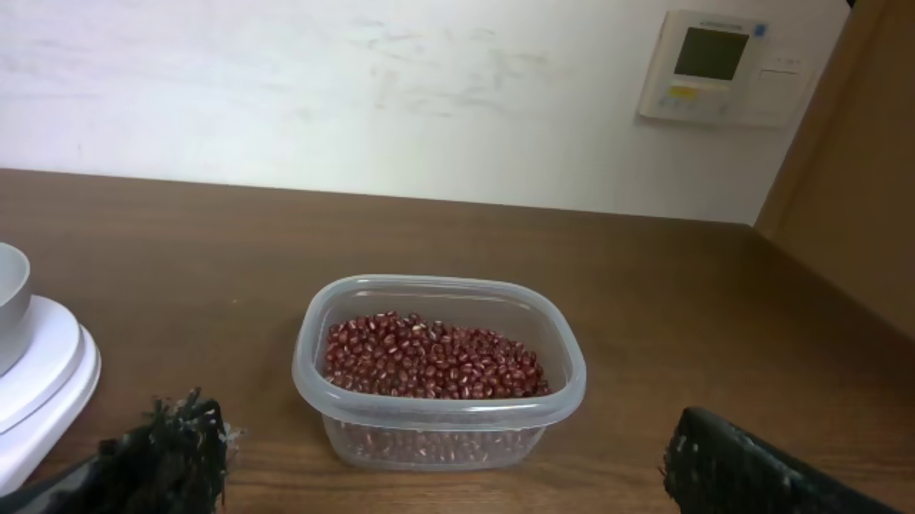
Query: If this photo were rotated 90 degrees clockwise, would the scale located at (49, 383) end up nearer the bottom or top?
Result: top
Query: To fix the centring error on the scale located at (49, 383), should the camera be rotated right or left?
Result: left
